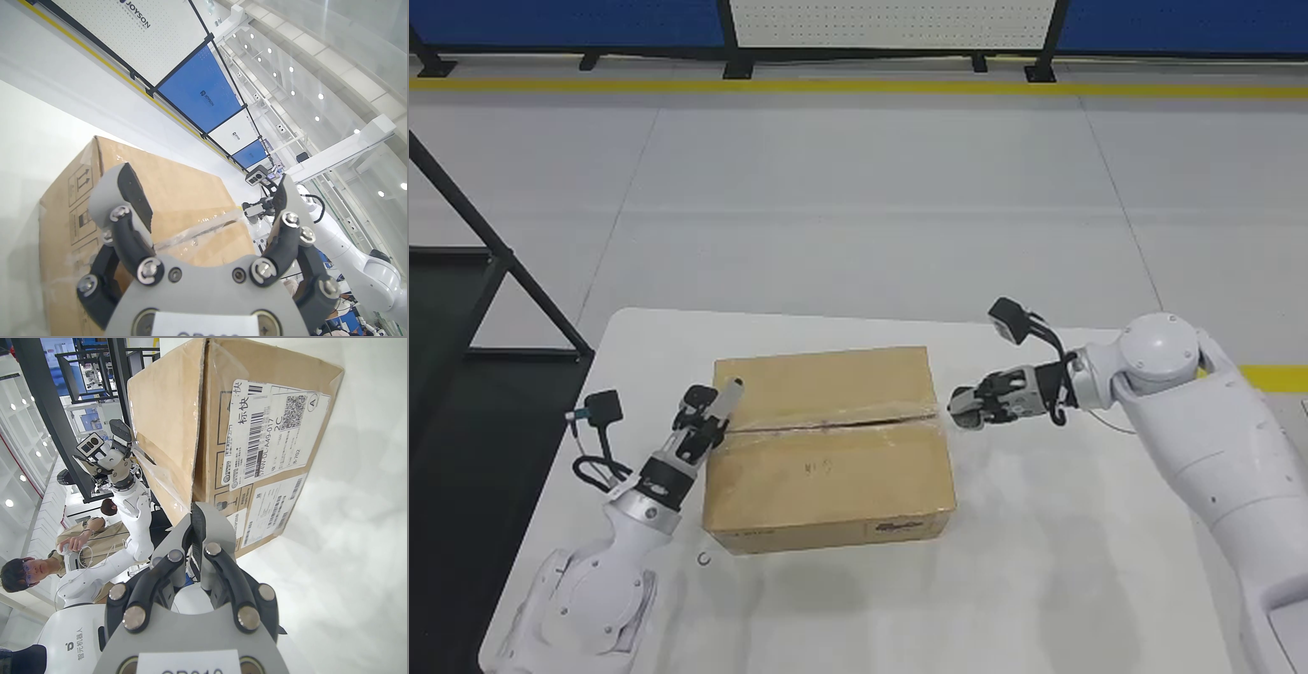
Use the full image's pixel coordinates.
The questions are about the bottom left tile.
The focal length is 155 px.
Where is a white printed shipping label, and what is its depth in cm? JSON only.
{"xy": [273, 433], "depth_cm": 13.3}
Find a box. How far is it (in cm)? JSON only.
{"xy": [165, 417], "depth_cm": 14.4}
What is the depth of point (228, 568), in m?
0.072
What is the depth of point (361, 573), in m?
0.173
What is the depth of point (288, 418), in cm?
13.1
